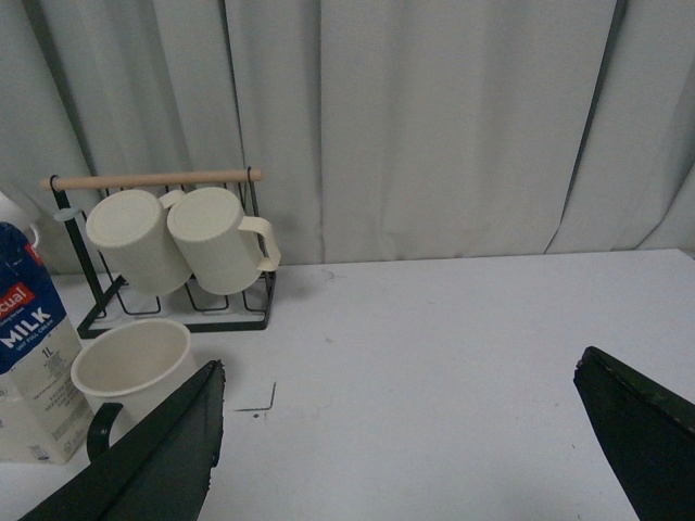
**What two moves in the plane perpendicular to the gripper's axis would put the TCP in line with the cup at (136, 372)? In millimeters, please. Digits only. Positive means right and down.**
(-214, 229)

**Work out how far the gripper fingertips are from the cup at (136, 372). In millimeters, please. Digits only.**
389

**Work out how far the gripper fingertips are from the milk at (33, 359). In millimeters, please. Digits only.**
350

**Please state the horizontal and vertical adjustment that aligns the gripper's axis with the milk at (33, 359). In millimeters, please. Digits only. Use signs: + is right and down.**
(-255, 162)

